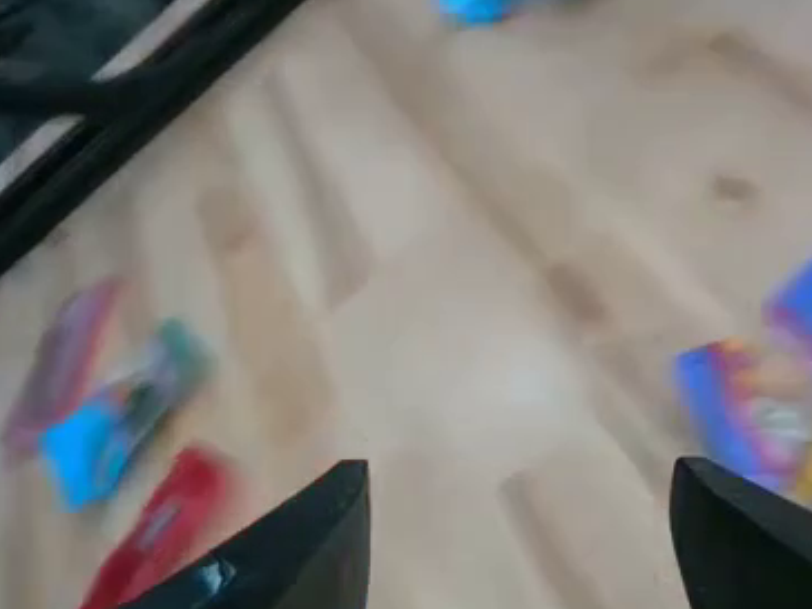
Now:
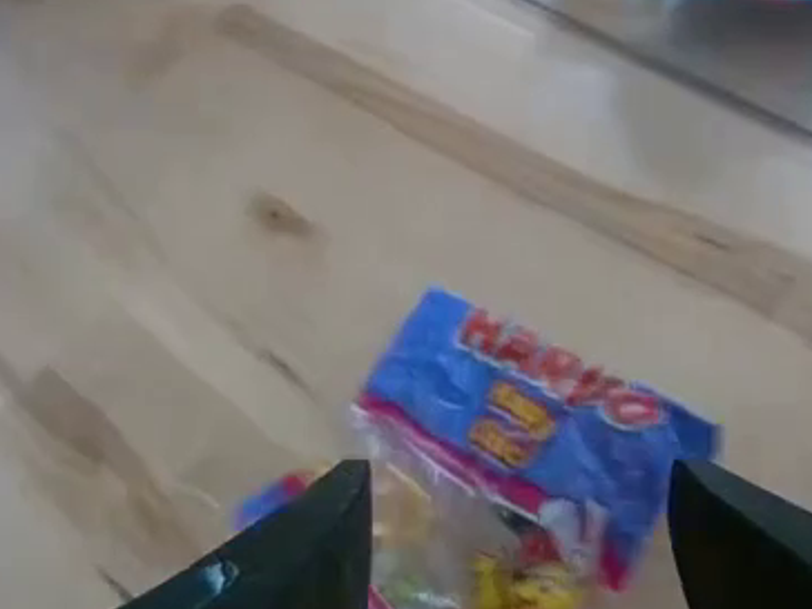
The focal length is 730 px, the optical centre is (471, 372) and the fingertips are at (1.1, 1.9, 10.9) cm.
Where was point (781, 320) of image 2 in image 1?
out of view
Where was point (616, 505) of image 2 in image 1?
out of view
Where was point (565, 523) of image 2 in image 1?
out of view
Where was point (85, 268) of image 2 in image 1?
[592, 205]
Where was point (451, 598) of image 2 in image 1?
[798, 430]
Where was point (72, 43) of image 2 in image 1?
[605, 55]
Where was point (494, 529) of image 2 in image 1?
out of view
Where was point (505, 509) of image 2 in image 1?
out of view
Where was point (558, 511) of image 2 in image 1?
out of view
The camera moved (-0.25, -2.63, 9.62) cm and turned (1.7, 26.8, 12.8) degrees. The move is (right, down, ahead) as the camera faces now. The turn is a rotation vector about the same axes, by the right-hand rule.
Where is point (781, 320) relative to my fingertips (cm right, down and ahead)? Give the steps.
In image 1: out of view, so can't triangulate
Depth by eye ≈ 14.4 cm
Right of the camera = (x − centre x) × depth ÷ focal length = (781 − 471) × 14.4 ÷ 730 = 6.1 cm
Down from the camera = (y − centre y) × depth ÷ focal length = (320 − 372) × 14.4 ÷ 730 = -1.0 cm
Offset = (right, down, depth) − fingertips = (6.1, -1.0, 14.4) − (1.1, 1.9, 10.9) = (5.0, -2.9, 3.5) cm
Between the fingers? no
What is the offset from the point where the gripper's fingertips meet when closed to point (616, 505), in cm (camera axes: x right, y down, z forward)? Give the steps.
In image 1: out of view, so can't triangulate
Depth by eye ≈ 12.3 cm
Right of the camera = (x − centre x) × depth ÷ focal length = (616 − 471) × 12.3 ÷ 730 = 2.4 cm
Down from the camera = (y − centre y) × depth ÷ focal length = (505 − 372) × 12.3 ÷ 730 = 2.2 cm
Offset = (right, down, depth) − fingertips = (2.4, 2.2, 12.3) − (1.1, 1.9, 10.9) = (1.3, 0.3, 1.4) cm
Between the fingers? maybe
